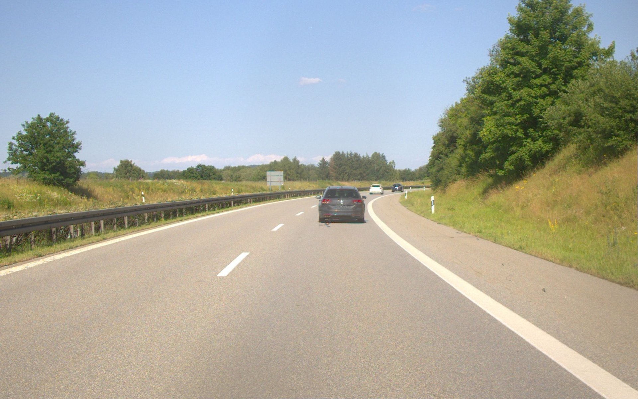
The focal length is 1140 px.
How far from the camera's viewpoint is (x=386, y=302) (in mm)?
14507

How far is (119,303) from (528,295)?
550 centimetres

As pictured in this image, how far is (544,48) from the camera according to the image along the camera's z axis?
6290cm

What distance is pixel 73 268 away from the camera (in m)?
19.6

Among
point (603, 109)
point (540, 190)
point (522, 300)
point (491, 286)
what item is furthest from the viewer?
point (540, 190)

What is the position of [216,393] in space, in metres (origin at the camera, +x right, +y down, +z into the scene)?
(-0.74, 1.43, 8.32)

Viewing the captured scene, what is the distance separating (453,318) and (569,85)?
51253 millimetres

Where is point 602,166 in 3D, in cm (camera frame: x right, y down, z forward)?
(1240, -123, 4934)

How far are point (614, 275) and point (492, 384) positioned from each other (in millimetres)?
10196

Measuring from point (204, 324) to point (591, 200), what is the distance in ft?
99.7

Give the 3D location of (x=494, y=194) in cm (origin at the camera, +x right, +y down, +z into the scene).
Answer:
(1101, -10, 7068)

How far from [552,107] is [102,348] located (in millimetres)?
53887

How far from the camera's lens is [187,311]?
527 inches

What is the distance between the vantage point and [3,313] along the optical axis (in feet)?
43.5

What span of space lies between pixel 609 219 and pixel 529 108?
26890 millimetres

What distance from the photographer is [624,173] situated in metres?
41.9

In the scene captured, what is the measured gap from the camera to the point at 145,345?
413 inches

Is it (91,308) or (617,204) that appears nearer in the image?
(91,308)

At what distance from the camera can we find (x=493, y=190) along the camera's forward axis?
72592 millimetres

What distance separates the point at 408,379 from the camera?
29.2ft

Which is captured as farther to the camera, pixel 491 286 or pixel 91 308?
pixel 491 286

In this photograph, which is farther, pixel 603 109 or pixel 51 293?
pixel 603 109

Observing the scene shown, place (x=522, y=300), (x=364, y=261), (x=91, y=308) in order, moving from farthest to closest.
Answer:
(x=364, y=261) → (x=522, y=300) → (x=91, y=308)
